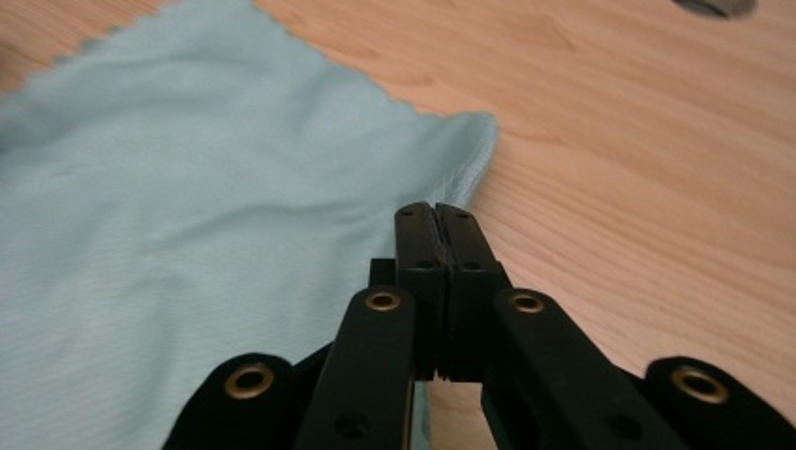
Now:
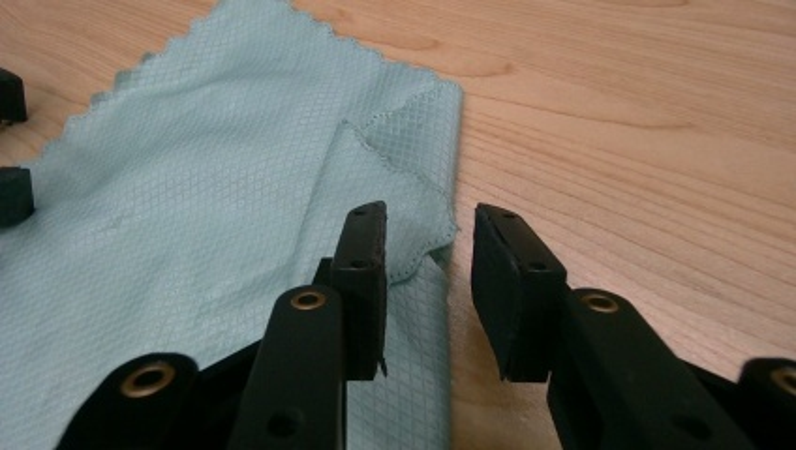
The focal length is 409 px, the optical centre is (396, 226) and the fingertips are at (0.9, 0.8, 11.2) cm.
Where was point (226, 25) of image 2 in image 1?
[192, 13]
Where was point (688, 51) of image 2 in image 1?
[566, 84]
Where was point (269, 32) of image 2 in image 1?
[230, 25]
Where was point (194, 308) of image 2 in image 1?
[135, 247]
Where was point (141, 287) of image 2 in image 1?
[88, 226]
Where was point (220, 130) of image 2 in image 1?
[175, 101]
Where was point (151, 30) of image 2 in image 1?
[117, 6]
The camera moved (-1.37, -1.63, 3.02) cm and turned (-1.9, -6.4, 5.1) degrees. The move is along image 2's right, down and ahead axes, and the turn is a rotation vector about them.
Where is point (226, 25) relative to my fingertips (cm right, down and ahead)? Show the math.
In image 1: (192, 13)
Lens distortion: small
With the camera's turn undone = (192, 13) rotated by (1.9, 6.4, -5.1) degrees = (226, 23)
Disparity in y = 23 - 25 = -2 px, too small to triangulate
Depth ≈ 19.4 cm
Right of the camera ≈ -8.1 cm
Down from the camera ≈ -9.7 cm
Offset = (right, down, depth) - fingertips = (-8.1, -9.7, 19.4) - (0.9, 0.8, 11.2) = (-9.0, -10.5, 8.2) cm
Between the fingers? no
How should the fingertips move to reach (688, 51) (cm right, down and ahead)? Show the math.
In image 1: (566, 84)
Lens distortion: small
With the camera's turn undone = (566, 84) rotated by (1.9, 6.4, -5.1) degrees = (610, 43)
Disparity in x = 610 - 688 = -78 px
Pixels from centre = 610 - 396 = 214 px
Depth = (focal length * move right - pixels from centre * move ahead) / disparity = (409 * (-1.37) - 214 * 3.02) / (-78) = (-560.33 - 646.28) / (-78) = -1206.61 / (-78) = 15.5 cm
Right of the camera ≈ 11.2 cm
Down from the camera ≈ -6.7 cm
Offset = (right, down, depth) - fingertips = (11.2, -6.7, 15.5) - (0.9, 0.8, 11.2) = (10.3, -7.5, 4.3) cm
Between the fingers? no
